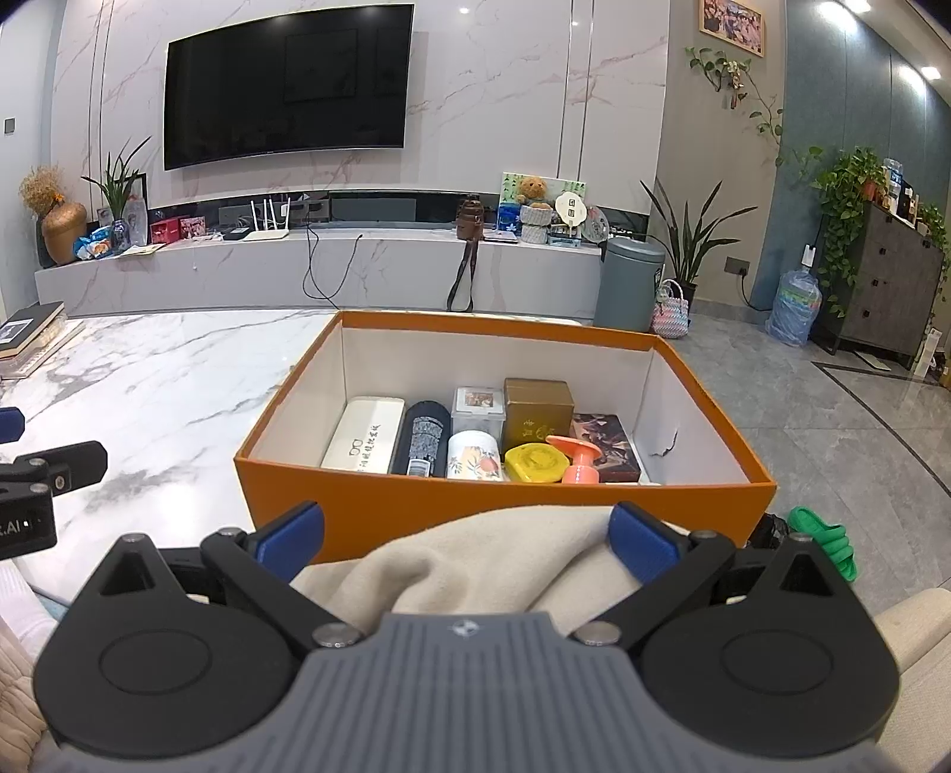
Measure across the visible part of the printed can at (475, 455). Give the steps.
Actual span ≈ 4.3 cm
Edge pixels: (447, 454), (499, 456)
Span in pixels = √((499 - 447)² + (456 - 454)²) = 52 px
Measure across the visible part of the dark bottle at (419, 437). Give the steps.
Actual span ≈ 4.1 cm
Edge pixels: (399, 435), (447, 441)
Span in pixels = √((447 - 399)² + (441 - 435)²) = 48 px
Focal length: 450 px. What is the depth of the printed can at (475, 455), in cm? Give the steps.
Distance = focal length × actual span / span in pixels = 450 × 4.3 / 52 = 37.2 cm
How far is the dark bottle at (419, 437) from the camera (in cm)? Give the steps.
Distance = focal length × actual span / span in pixels = 450 × 4.1 / 48 = 38.4 cm
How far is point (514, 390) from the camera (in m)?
0.392
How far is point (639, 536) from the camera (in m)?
0.107
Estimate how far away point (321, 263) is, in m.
1.768
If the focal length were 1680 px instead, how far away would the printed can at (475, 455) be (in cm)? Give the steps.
Distance = focal length × actual span / span in pixels = 1680 × 4.3 / 52 = 138.9 cm
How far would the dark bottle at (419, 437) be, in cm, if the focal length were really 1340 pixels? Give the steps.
Distance = focal length × actual span / span in pixels = 1340 × 4.1 / 48 = 114.5 cm
